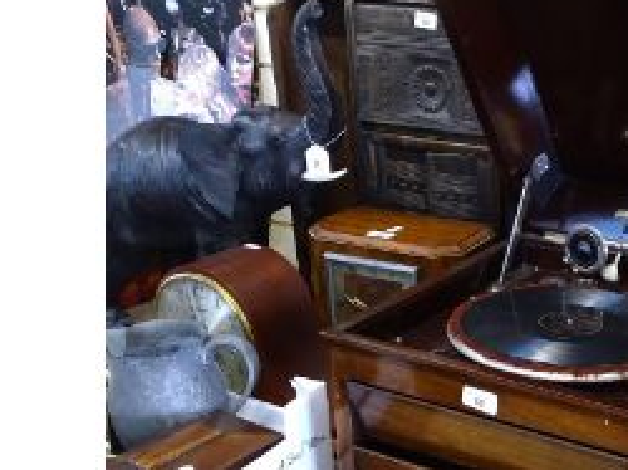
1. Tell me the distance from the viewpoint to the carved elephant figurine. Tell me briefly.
Close to 1.90 metres.
